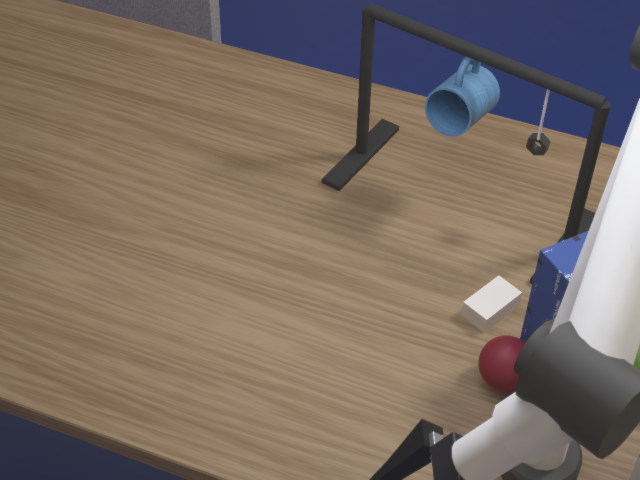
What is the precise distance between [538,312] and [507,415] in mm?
470

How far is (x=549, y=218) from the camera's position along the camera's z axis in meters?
1.560

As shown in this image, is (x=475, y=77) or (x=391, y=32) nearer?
(x=475, y=77)

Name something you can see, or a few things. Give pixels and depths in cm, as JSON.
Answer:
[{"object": "nut", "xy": [535, 147], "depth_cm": 144.6}, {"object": "ball", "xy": [500, 362], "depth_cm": 131.4}]

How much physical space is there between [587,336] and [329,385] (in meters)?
0.578

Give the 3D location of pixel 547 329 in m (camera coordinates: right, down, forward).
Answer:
(0.230, 0.090, 1.143)

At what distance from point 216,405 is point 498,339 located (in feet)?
1.120

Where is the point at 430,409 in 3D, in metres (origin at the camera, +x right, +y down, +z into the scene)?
(0.130, 0.200, 1.338)

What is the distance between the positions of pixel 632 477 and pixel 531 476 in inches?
4.40

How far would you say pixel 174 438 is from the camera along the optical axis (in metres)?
1.305

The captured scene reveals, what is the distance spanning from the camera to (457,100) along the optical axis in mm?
1501

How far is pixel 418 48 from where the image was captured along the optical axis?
3270mm

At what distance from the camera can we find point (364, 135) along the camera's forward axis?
1.601 metres

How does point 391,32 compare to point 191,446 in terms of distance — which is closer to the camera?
point 191,446

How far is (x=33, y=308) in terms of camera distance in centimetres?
143.6

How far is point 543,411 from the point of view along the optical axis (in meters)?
0.825

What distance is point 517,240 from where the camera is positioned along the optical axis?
1.530 m

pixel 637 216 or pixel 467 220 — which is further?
pixel 467 220
